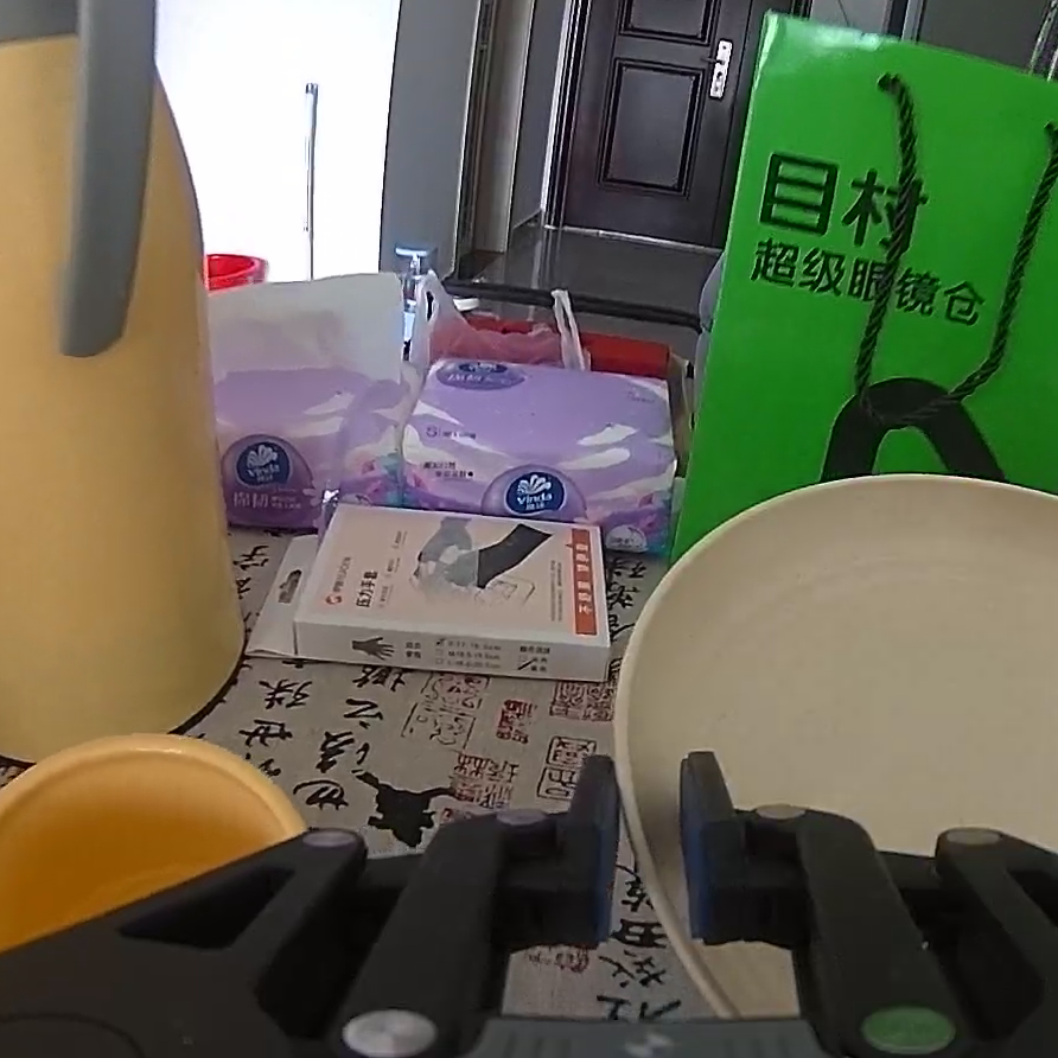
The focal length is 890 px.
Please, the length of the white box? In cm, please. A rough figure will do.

13

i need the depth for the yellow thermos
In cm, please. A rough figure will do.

21

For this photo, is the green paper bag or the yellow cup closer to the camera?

yellow cup

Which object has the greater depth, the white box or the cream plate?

white box

